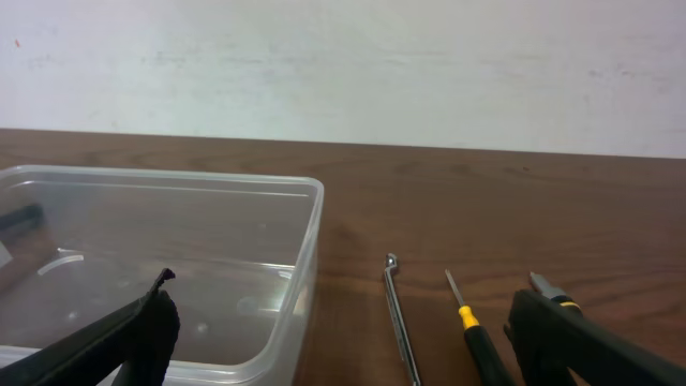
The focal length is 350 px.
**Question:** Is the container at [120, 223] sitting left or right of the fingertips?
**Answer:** left

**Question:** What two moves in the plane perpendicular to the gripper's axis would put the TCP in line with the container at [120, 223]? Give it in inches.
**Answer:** left 9.0 and down 4.2

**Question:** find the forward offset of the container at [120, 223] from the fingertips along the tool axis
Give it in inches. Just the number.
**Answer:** 9.4

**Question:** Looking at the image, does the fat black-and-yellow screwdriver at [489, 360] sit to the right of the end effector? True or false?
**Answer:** True.

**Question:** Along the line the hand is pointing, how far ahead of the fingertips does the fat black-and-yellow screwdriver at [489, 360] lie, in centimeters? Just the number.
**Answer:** 10.5

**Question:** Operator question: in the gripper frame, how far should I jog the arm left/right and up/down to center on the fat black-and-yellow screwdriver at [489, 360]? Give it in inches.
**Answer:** right 4.2 and down 5.6

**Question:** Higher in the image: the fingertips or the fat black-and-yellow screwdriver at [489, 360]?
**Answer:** The fingertips.

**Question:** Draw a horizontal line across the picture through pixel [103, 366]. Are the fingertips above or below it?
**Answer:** Above.

